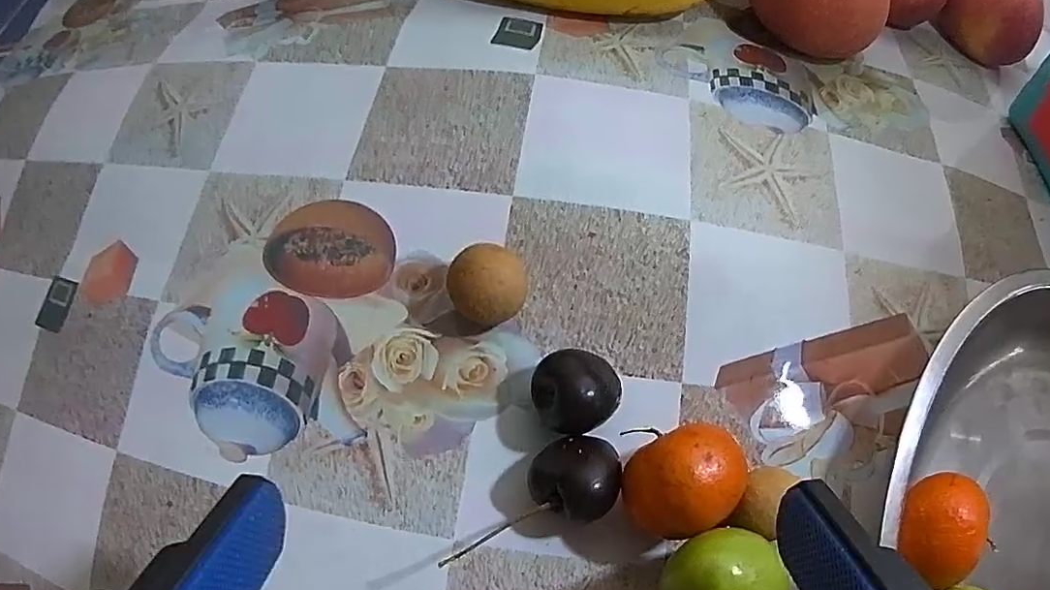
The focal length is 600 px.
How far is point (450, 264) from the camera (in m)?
0.193
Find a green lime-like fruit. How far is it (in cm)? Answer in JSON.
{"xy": [722, 582], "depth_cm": 12.4}
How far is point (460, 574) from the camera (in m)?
0.170
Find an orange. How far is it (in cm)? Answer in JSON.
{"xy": [685, 481], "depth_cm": 15.0}
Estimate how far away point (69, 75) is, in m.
0.253
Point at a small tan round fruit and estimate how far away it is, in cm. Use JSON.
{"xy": [485, 281], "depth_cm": 18.5}
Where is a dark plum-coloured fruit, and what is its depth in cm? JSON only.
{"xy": [576, 390], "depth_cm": 17.2}
